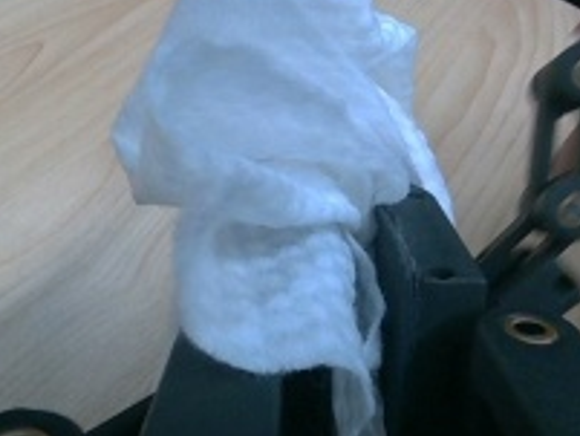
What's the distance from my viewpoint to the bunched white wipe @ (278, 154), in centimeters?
8.4cm
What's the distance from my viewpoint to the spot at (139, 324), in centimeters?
20.6cm
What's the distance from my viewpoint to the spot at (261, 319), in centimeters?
7.2cm
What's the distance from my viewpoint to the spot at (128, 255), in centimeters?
22.1cm
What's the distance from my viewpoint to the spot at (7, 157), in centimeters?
23.3cm
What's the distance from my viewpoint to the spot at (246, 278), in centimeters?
7.5cm
